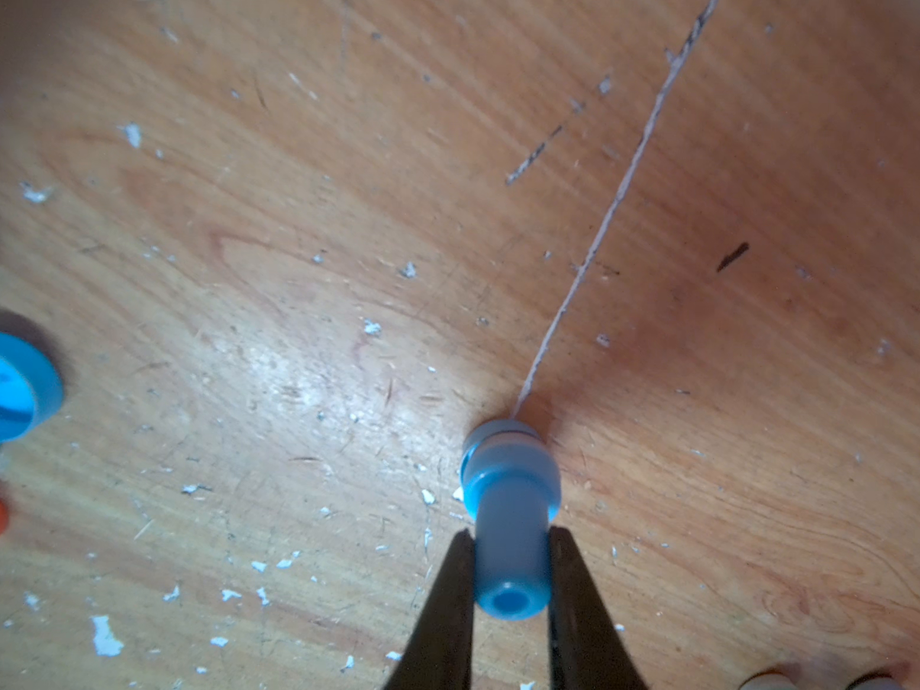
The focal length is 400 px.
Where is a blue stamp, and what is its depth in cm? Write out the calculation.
Location: (509, 471)
Endpoints: (502, 419), (528, 617)
Size in pixels = sqrt((528 - 502)**2 + (617 - 419)**2) = 200 px
Actual size ~ 4.7 cm
Depth = focal length * actual size / size in pixels = 400 * 4.7 / 200 = 9.4 cm
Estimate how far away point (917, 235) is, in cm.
10.5
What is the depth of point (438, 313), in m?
0.106
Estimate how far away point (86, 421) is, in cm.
11.1
